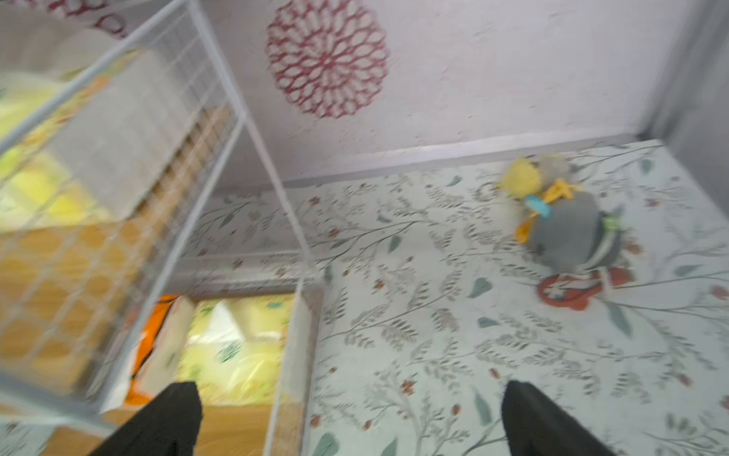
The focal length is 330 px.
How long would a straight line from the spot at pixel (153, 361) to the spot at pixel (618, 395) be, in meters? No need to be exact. 0.43
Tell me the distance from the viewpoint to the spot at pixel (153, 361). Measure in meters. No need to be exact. 0.31
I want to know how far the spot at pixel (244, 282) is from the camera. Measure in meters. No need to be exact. 0.46
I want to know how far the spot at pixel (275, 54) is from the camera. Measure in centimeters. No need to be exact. 45
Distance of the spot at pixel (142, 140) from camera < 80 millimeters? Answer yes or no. No
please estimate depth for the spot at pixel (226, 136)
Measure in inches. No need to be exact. 9
